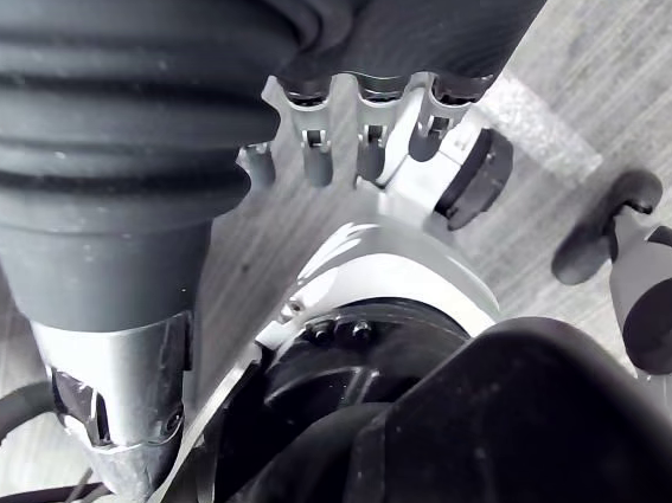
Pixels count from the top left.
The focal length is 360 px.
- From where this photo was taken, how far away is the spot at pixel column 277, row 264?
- About 0.730m.
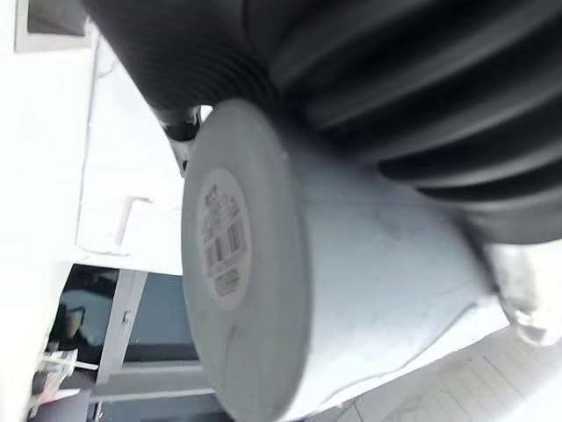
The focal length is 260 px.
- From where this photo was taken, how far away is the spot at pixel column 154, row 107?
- About 0.090m.
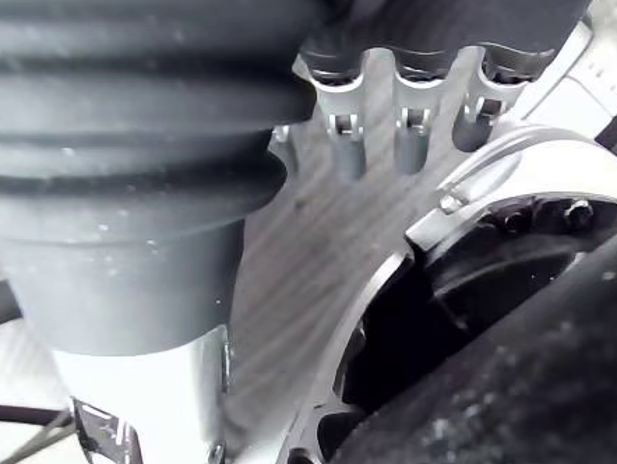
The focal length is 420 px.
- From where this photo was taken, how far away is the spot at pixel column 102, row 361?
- About 0.092m.
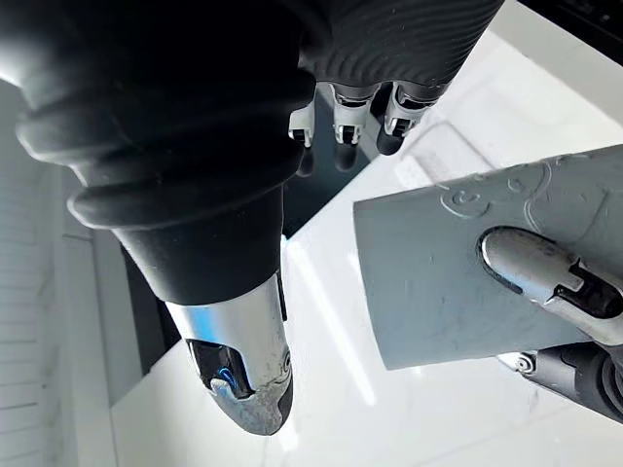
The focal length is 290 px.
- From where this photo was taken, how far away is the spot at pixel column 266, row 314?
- About 0.074m.
